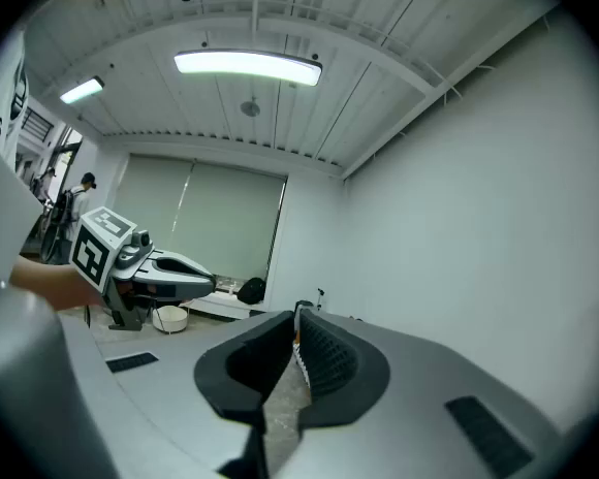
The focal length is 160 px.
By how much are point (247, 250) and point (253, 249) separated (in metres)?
0.113

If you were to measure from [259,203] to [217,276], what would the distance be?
5.057 feet

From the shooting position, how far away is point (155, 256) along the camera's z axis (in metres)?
0.195

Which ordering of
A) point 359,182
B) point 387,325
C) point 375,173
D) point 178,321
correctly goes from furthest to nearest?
point 359,182
point 375,173
point 178,321
point 387,325

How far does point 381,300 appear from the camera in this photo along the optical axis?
4.929 ft

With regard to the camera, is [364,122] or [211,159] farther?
[211,159]

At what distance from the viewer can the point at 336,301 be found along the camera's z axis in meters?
2.386

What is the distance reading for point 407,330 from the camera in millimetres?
1088

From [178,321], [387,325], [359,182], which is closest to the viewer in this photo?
[387,325]

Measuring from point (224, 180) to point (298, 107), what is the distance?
1.877 metres

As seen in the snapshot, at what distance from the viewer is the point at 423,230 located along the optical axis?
1.182m

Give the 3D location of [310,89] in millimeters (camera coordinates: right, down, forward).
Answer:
(137, -1692, 1332)

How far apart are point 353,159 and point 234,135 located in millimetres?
2104

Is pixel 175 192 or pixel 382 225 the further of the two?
pixel 175 192

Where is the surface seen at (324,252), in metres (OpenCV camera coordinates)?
(0.445, 0.229, 2.732)

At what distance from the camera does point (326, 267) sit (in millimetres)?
2713

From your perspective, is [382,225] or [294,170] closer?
[382,225]

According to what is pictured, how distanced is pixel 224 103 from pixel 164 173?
2021 millimetres

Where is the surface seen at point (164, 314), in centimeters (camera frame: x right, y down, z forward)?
(-186.3, 107.4, 165.6)

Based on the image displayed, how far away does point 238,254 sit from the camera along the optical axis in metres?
2.678

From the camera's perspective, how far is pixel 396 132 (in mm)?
1456

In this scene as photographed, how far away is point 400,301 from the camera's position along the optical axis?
1271 millimetres

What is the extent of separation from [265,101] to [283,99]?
241mm
